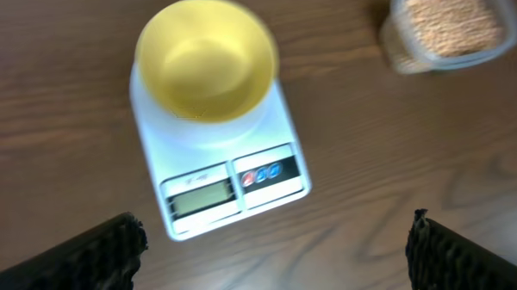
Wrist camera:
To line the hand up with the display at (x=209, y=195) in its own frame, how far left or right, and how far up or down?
3 inches left, 4 inches down
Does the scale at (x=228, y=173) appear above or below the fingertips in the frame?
above
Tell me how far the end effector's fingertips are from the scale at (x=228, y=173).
around 8 inches
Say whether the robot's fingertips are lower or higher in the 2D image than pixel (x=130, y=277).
higher
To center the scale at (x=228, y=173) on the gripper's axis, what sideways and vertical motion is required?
2 inches left, 4 inches down
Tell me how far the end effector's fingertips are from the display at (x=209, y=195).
around 8 inches
